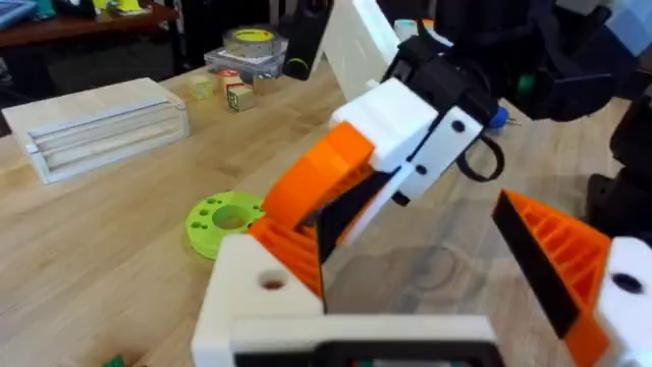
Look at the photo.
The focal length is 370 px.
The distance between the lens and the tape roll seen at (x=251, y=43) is 27.5 in.
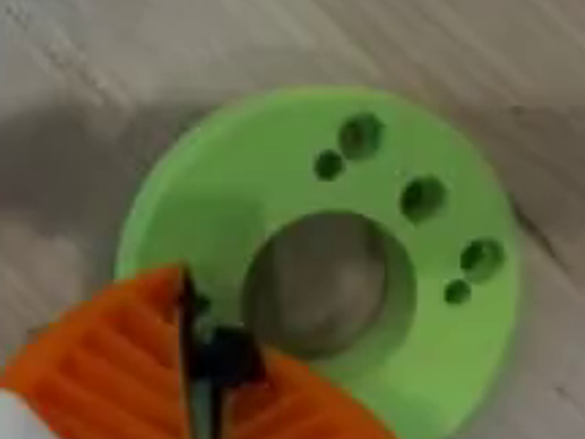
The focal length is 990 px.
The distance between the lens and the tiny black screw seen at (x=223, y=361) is 6.9 in.
